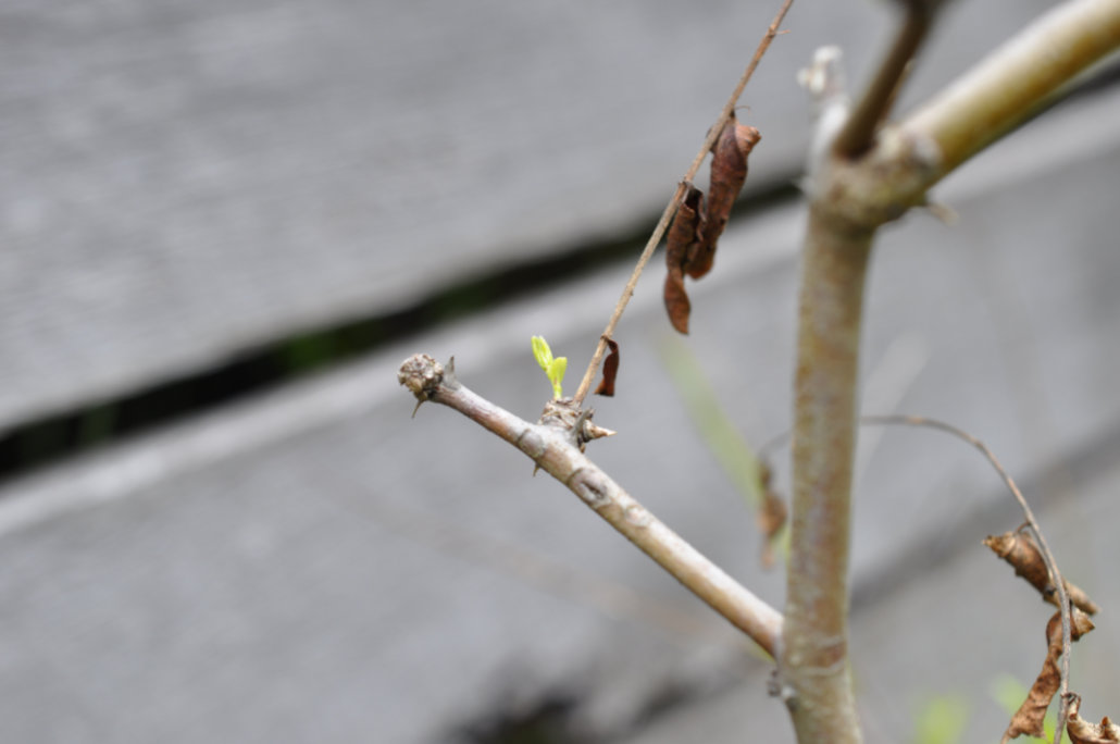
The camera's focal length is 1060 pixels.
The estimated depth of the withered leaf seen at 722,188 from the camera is 21.7 cm.
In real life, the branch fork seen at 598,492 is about 8.6 cm long.
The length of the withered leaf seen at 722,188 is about 3.3 cm.
